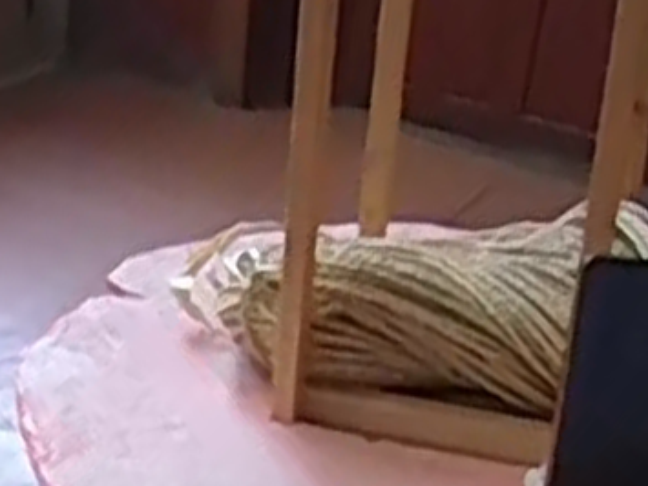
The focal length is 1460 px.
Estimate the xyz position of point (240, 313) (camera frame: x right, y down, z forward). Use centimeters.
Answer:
(-5.1, 4.3, 89.2)

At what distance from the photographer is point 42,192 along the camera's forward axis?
205.2cm

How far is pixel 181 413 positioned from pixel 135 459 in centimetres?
5.2

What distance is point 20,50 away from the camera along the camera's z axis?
2287mm

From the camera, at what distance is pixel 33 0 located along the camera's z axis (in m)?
2.272

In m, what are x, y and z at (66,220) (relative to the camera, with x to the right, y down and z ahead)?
(-0.344, -0.030, 1.970)

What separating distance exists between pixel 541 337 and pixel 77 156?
54.61 inches

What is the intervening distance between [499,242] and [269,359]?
0.563 feet

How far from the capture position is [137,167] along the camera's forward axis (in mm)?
2104

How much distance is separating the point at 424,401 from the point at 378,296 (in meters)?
0.073

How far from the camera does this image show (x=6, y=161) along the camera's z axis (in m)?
2.143

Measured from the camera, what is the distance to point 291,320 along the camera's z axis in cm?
85.0

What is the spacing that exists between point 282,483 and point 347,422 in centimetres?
9.4

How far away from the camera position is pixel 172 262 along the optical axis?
105.2 centimetres

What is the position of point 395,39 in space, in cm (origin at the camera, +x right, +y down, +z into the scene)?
(4.6, -13.0, 93.9)

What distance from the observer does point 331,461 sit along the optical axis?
847mm

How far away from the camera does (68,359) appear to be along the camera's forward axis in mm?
931

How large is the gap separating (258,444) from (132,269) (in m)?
0.265
